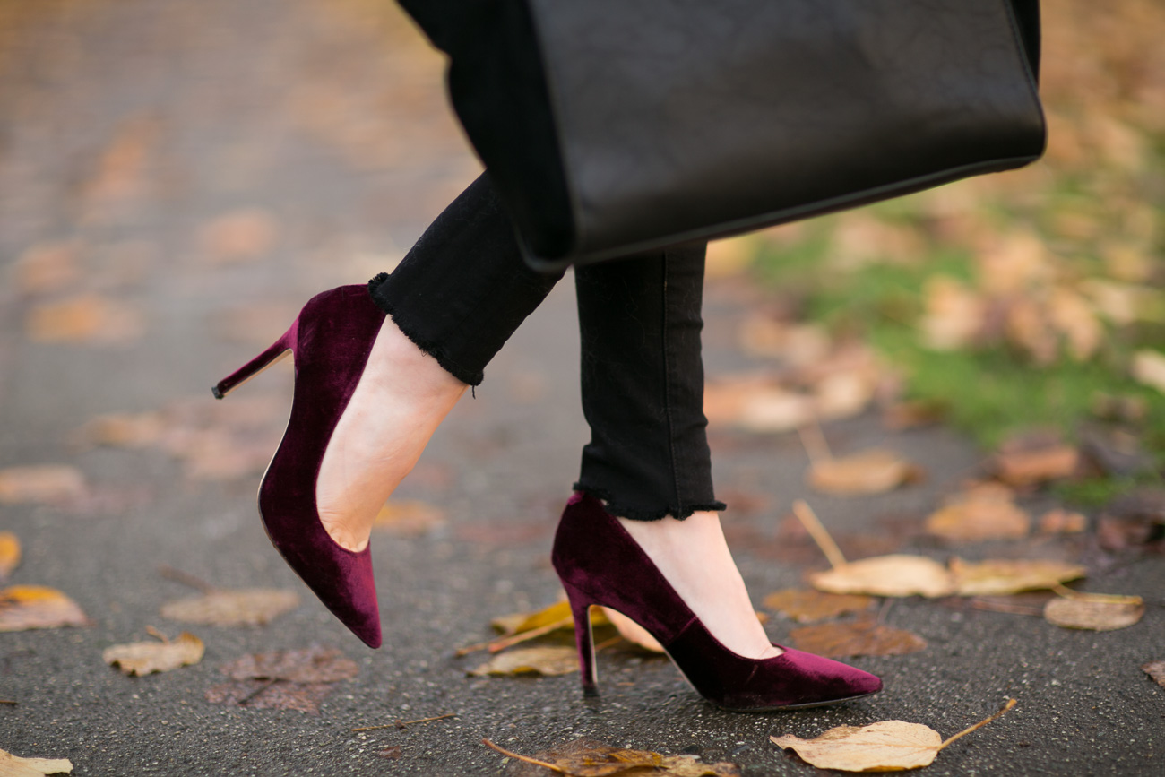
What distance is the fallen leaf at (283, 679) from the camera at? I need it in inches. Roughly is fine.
The depth is 40 in.
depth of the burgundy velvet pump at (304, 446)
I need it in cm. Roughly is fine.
The depth is 94 cm.
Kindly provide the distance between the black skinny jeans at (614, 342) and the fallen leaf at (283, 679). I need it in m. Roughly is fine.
I'd say 0.34 m.
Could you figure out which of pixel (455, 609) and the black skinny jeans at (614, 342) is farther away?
Pixel (455, 609) is the farther one.
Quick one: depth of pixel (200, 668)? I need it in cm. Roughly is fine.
It's about 103 cm away.
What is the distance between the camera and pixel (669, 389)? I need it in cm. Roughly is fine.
Estimated at 94 cm.
